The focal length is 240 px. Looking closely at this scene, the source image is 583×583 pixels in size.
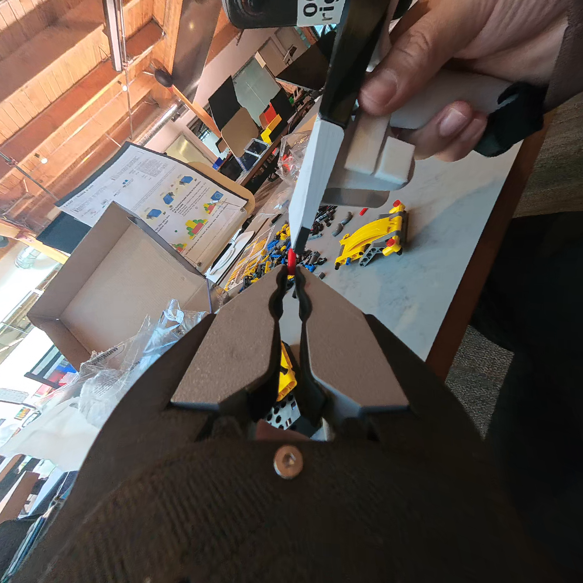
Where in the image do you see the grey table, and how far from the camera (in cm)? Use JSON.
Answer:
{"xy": [410, 284], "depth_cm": 20.9}

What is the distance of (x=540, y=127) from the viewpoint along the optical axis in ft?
0.467

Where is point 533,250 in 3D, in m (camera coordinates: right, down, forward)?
(0.250, -0.042, 0.253)

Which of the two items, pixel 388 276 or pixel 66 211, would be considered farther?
pixel 66 211

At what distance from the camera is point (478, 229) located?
0.193 metres

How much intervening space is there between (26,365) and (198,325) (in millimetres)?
7007

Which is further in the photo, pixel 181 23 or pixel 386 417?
pixel 181 23

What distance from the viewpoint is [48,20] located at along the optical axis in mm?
3116

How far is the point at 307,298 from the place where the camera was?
104 millimetres

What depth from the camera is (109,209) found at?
0.509 meters

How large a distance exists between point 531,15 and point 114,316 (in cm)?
69.8

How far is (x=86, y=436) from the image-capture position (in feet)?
0.944

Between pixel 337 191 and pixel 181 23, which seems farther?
pixel 181 23

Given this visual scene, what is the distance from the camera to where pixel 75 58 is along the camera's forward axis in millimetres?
3681

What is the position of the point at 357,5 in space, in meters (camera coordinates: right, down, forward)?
(0.028, -0.119, 0.102)

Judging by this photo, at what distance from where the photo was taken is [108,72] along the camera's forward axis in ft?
14.006

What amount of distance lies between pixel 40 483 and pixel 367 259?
88.2cm

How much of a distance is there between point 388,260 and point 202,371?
0.723ft
